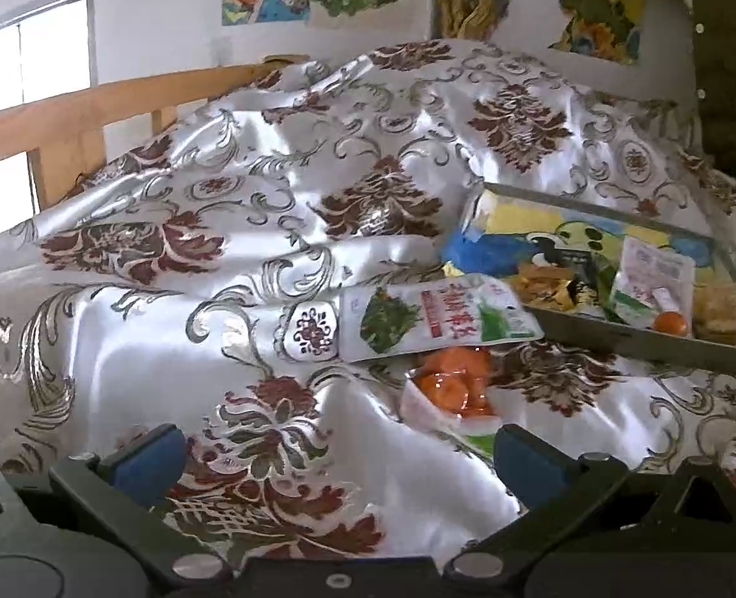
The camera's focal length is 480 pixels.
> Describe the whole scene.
A gripper with two dark jaws with blue pads is positioned over a bed covered with a shiny, patterned fabric. Several snack packets lie on the fabric, some of them in a shallow box with a colourful cartoon lining. Behind the bed are a wooden rail, a bright window and a wall with pictures.
> How much distance lies between the green-and-white packet at x=430, y=317 and the white packet at x=654, y=282, point to point? Measure in millimetres. Format: JSON
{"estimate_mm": 274}
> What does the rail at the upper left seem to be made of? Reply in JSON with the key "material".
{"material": "wood"}
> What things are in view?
Snack packets, a shallow box, a patterned bed cover, a wooden rail, a window, wall pictures and a gripper.
> I'm trying to tell which is farther from the camera, the shallow grey tray at x=654, y=346 or the white packet at x=654, y=282. Format: JSON
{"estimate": "white packet"}
